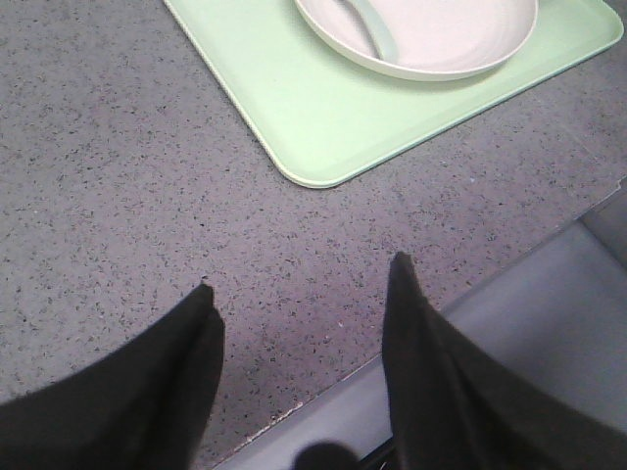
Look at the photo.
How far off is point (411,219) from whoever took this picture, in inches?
13.6 in.
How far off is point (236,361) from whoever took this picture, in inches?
11.3 in.
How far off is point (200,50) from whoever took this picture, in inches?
15.1 in.
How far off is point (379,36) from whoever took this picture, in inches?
15.9 in.
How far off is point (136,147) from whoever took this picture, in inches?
13.7 in.
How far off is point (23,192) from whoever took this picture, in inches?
12.6 in.
